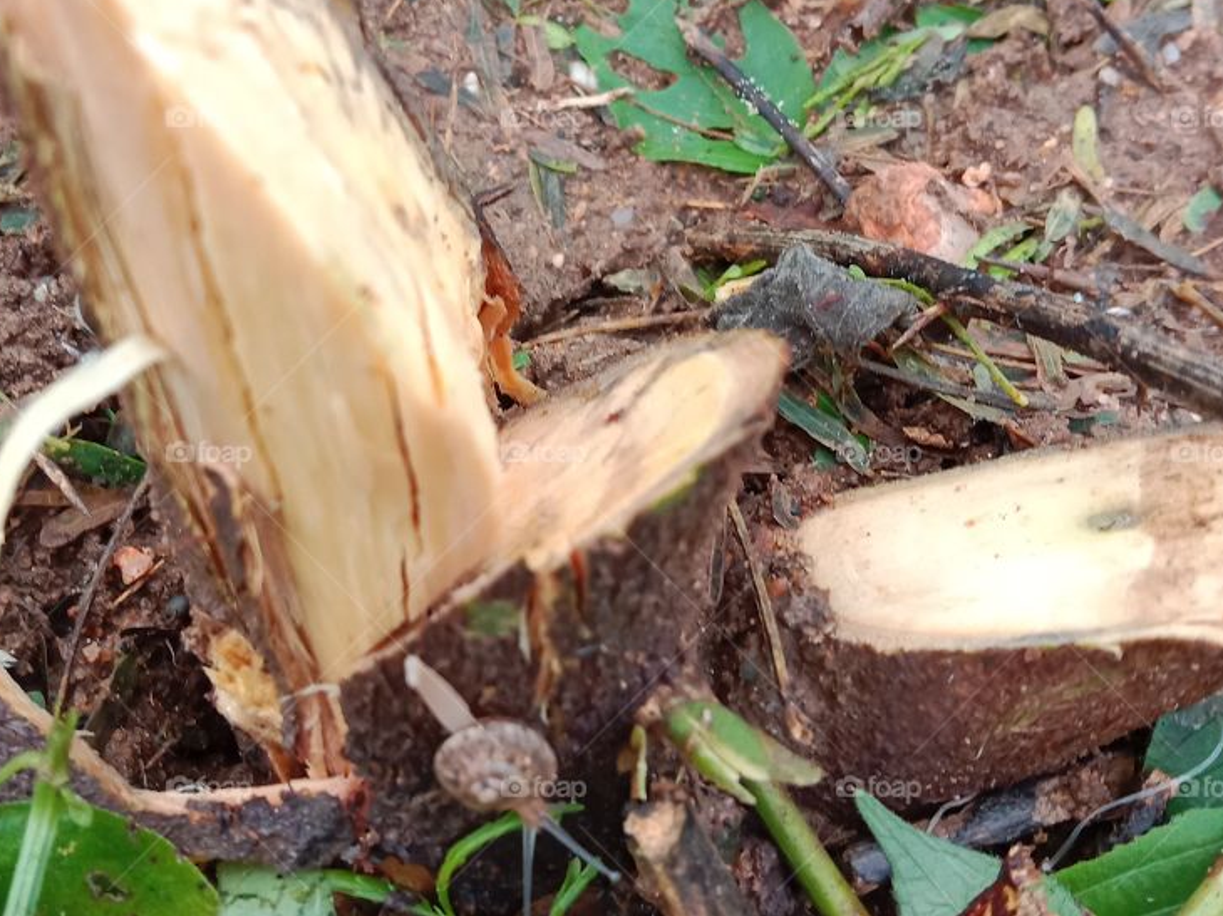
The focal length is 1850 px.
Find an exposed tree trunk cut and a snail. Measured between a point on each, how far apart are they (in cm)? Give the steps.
Exposed tree trunk cut: at (312, 307), depth ≈ 19.0 cm
Snail: at (496, 771), depth ≈ 20.7 cm
Difference across the image ≈ 5.5 cm
Depth difference = 20.7 - 19.0 = 1.7 cm
Distance = √(difference across the image² + depth difference²) = √(5.5² + 1.7²) = 5.8 cm
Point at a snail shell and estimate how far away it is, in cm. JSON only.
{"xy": [496, 767], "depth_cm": 20.7}
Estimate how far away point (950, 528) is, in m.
0.245
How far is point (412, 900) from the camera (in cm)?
23.6
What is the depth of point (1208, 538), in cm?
23.4
